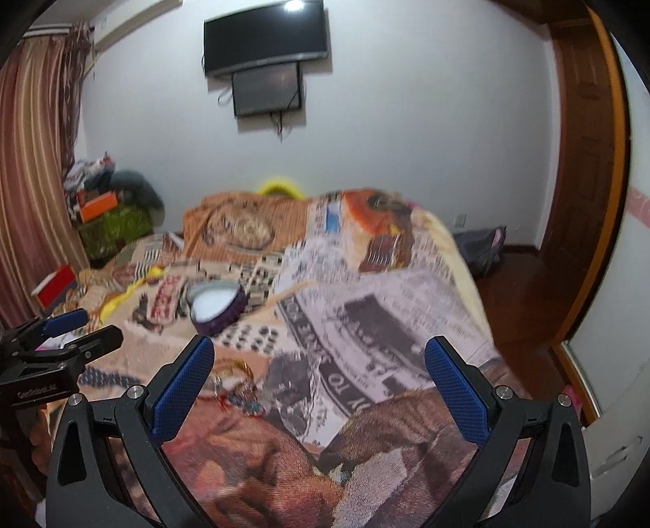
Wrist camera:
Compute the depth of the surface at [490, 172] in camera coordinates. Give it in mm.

approx. 1305 millimeters

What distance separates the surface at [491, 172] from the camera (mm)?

approx. 1304 millimeters

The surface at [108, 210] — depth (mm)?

approx. 1148 millimeters

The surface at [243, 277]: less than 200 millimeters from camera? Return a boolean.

false

